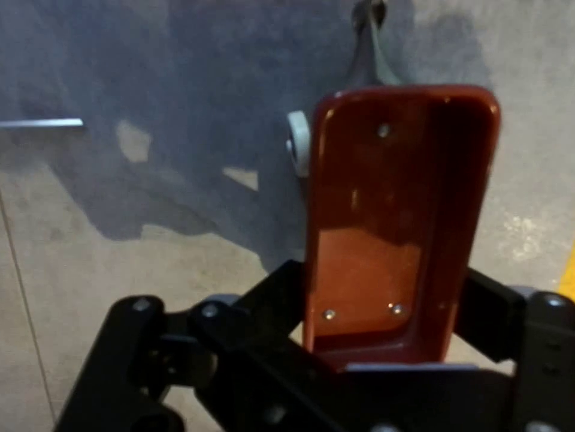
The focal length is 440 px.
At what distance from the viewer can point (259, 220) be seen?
0.163 m

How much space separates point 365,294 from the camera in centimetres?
15.6

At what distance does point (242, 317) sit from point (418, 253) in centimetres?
6.9

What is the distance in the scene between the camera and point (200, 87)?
0.459ft

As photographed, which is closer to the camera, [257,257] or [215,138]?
[215,138]

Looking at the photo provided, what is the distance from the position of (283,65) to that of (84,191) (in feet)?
0.259

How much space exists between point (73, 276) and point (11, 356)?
47 millimetres

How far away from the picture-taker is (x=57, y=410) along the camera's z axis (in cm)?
18.7

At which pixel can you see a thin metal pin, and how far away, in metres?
[28, 125], 0.134 metres

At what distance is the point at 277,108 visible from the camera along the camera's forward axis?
0.147 metres

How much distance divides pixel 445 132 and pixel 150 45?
3.66 inches

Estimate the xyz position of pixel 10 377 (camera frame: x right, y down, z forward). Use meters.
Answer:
(-0.113, 0.066, 0.176)

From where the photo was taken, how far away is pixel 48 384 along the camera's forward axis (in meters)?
0.180

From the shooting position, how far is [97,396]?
85 millimetres

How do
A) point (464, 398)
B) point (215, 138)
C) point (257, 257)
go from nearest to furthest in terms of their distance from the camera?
point (464, 398) → point (215, 138) → point (257, 257)

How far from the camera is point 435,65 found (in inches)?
5.85

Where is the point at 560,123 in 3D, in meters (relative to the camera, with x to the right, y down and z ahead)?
(0.101, -0.034, 0.165)

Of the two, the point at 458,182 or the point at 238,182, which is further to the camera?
the point at 238,182
